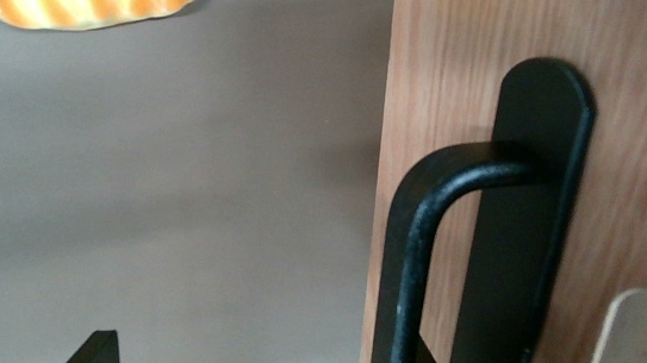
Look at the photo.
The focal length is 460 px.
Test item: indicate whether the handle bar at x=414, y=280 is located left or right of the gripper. Right
